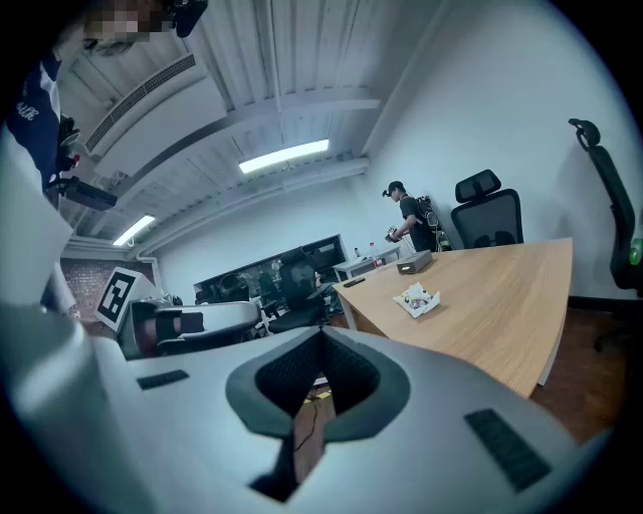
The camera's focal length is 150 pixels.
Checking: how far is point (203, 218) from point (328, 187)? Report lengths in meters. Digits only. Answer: 2.70
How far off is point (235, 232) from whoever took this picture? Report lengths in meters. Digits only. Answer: 3.01
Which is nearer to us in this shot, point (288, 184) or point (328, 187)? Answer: point (288, 184)
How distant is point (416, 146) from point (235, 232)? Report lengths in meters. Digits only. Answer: 3.51
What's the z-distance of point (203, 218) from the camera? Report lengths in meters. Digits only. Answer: 2.54
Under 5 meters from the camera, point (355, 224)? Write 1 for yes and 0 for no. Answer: 1
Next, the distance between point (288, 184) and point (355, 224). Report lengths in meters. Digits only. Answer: 1.60
